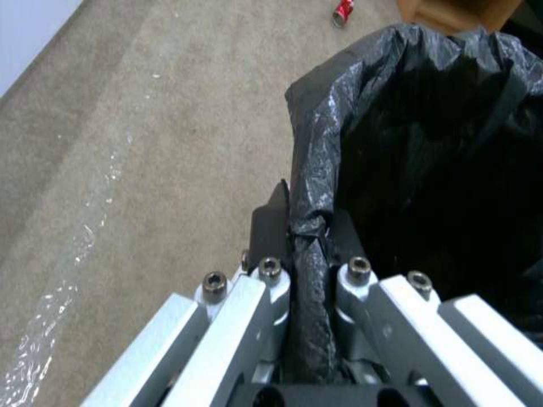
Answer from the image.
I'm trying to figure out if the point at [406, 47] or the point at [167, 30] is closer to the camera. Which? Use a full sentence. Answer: Of the point at [406, 47] and the point at [167, 30], the one in front from the camera's view is the point at [406, 47].
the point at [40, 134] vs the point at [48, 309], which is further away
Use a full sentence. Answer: Ranking the point at [40, 134] and the point at [48, 309] by depth, the farther comes out as the point at [40, 134].
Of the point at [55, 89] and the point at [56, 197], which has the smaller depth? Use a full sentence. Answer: Comparing the point at [55, 89] with the point at [56, 197], the nearer to the camera is the point at [56, 197].
